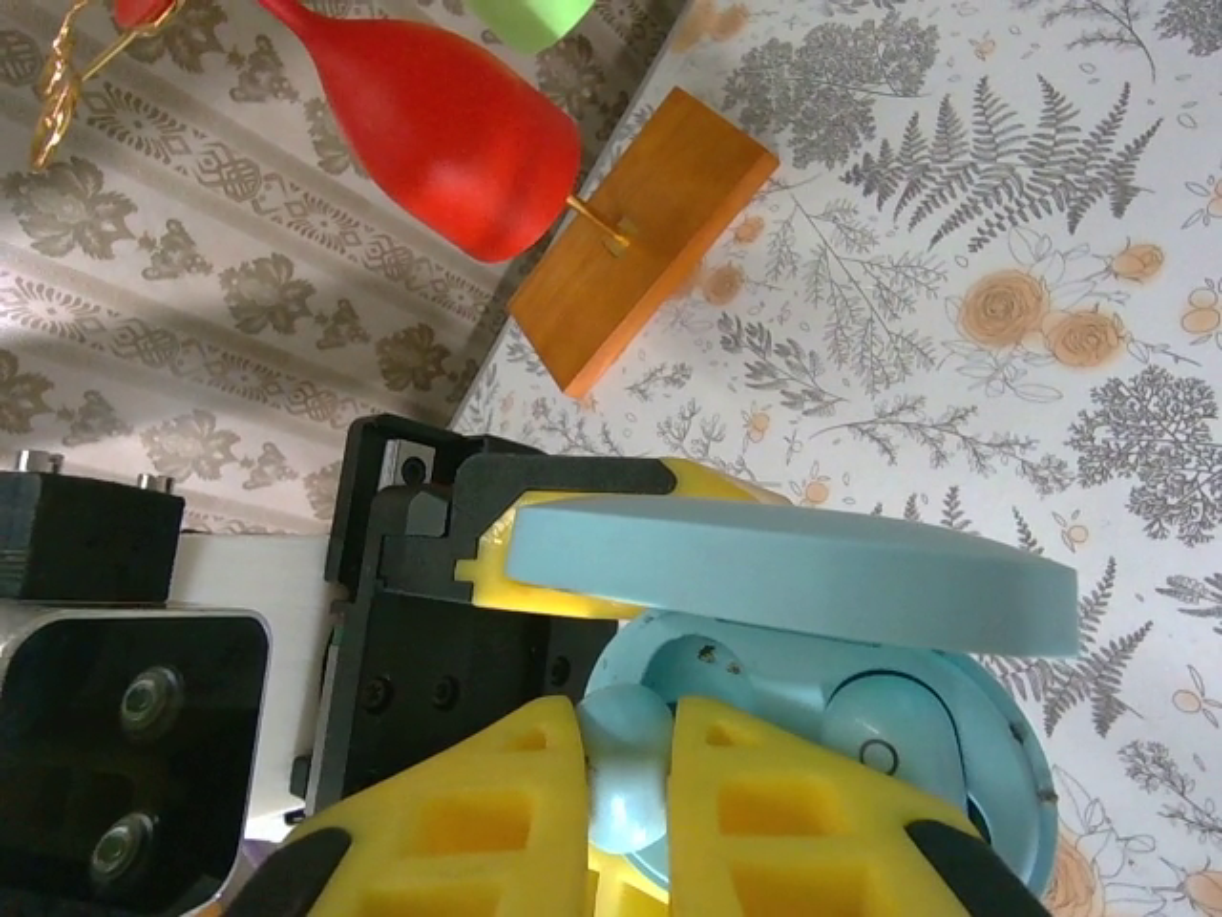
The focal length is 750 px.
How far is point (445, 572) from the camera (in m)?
0.12
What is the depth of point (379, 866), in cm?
5.8
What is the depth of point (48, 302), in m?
0.50
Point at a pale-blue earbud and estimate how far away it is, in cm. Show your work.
Location: (627, 755)
Opposite edges: (622, 684), (639, 848)
Size in the image = sqrt((639 - 622)^2 + (848 - 684)^2) = 165 px
Actual size ≈ 1.8 cm
Depth = focal length * actual size / size in the image = 750 * 1.8 / 165 = 8.2 cm
